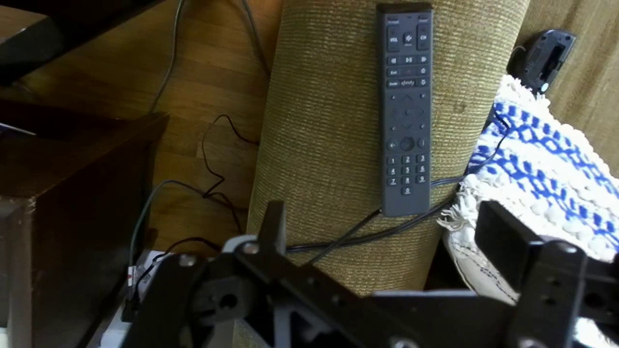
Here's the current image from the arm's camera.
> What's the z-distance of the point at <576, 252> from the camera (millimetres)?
113
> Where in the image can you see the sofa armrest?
<324, 121>
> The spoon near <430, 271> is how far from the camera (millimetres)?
can't see any spoon
